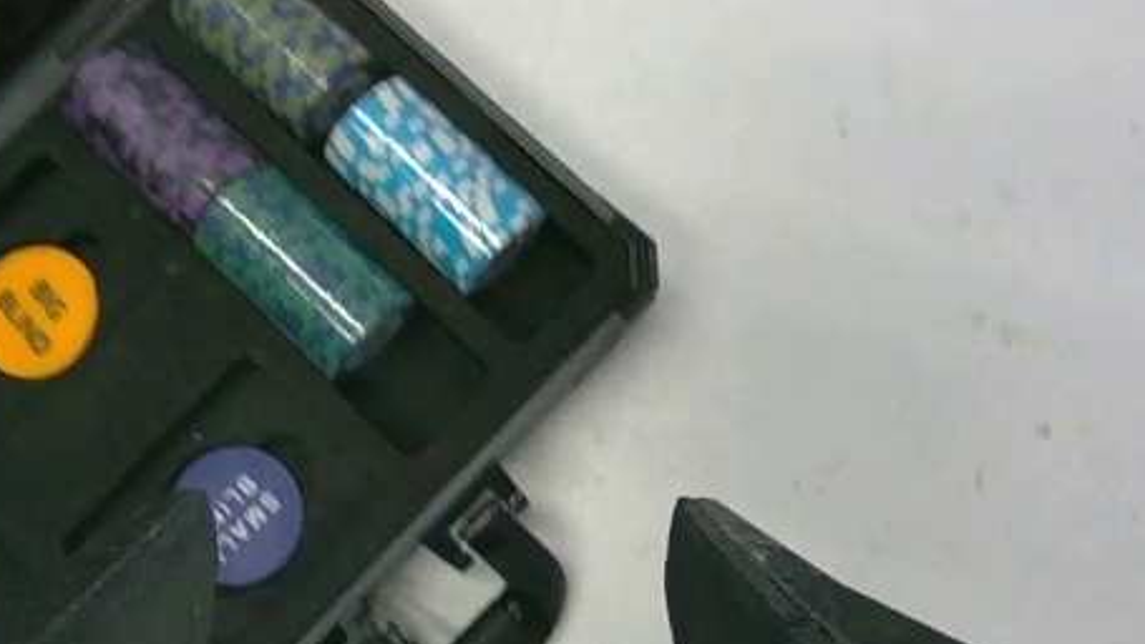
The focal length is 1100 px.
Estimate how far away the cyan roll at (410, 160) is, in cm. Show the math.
True size ~ 7.2 cm
Edges: (352, 105), (508, 255)
Apparent size = sqrt((508 - 352)**2 + (255 - 105)**2) = 216 px
Distance from the camera = focal length * true size / apparent size = 1100 * 7.2 / 216 = 36.7 cm
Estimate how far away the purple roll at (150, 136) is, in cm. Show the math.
True size ~ 3.5 cm
Edges: (123, 166), (193, 91)
Apparent size = sqrt((193 - 123)**2 + (166 - 91)**2) = 103 px
Distance from the camera = focal length * true size / apparent size = 1100 * 3.5 / 103 = 37.4 cm
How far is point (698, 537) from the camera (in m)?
0.130
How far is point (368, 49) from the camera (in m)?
0.380
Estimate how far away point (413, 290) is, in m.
0.365
